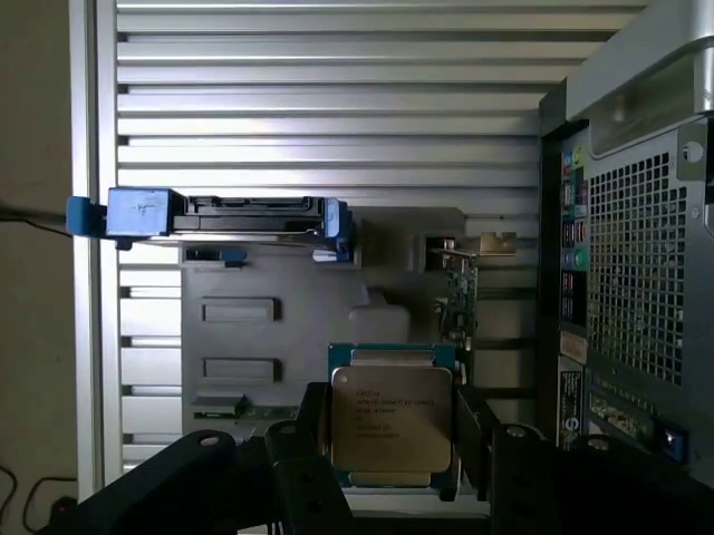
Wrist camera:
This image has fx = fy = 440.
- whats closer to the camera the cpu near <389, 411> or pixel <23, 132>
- the cpu near <389, 411>
